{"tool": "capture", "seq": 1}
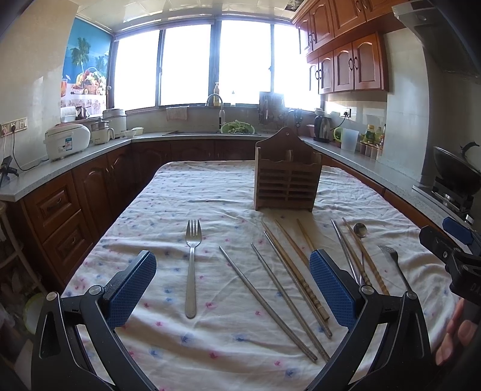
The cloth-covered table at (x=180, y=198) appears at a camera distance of 44.8 cm.
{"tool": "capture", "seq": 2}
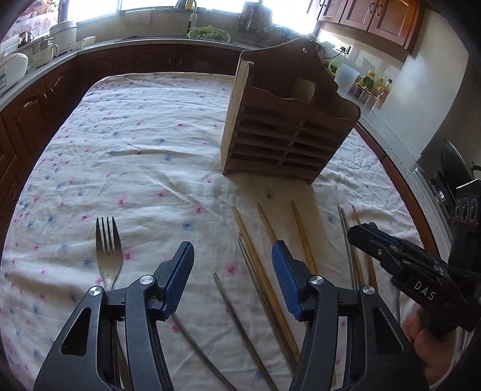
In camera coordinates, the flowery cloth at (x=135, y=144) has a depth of 22.8 cm.
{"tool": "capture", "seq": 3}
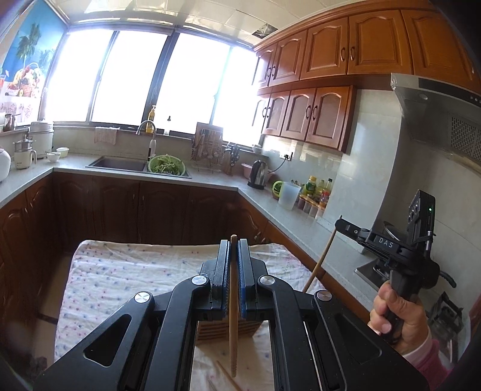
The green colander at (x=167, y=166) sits 139.6 cm from the camera.
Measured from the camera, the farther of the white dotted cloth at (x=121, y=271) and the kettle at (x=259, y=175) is the kettle.
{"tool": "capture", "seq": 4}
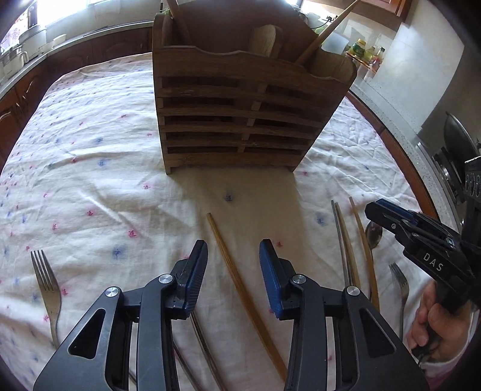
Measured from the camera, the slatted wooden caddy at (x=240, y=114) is 12.6 cm away.
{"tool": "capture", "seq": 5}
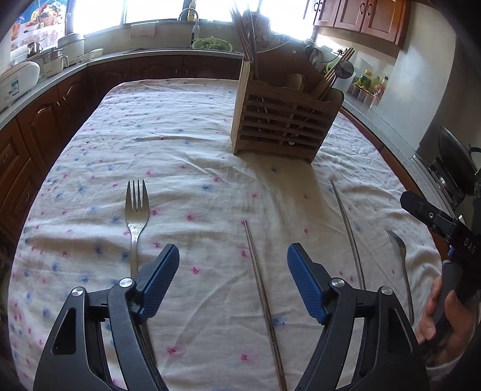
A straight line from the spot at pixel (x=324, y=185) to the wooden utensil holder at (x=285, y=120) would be 11.9 cm long.
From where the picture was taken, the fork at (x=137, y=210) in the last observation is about 18.1 cm away.
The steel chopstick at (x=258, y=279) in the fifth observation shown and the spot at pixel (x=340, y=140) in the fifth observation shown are 42.1 cm apart.
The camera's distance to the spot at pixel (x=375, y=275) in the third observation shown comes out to 54.9 cm.
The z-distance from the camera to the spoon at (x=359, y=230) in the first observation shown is 31.4 cm.
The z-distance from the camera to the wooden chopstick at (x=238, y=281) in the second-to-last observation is 13.0 cm.
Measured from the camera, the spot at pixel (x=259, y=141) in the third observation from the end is 211.4 cm away.
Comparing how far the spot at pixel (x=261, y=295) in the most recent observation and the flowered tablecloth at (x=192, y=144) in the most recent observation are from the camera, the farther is the flowered tablecloth at (x=192, y=144) in the most recent observation.
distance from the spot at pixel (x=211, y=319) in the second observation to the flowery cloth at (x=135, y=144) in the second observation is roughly 23.3 cm
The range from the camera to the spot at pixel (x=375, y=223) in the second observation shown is 24.9 cm.
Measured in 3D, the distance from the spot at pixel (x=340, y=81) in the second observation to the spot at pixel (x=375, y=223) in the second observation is 93.4 cm.
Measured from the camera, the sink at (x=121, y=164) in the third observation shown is 132.5 cm away.
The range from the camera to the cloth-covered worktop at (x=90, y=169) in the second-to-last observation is 15.0 cm.
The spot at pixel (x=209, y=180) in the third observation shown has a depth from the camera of 139.2 cm.
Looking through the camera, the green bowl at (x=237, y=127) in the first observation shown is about 157.9 cm away.
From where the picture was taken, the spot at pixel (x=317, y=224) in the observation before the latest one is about 17.1 cm away.
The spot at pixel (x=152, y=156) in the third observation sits 145.8 cm from the camera.
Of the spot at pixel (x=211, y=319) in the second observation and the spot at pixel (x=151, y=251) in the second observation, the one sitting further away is the spot at pixel (x=151, y=251) in the second observation.
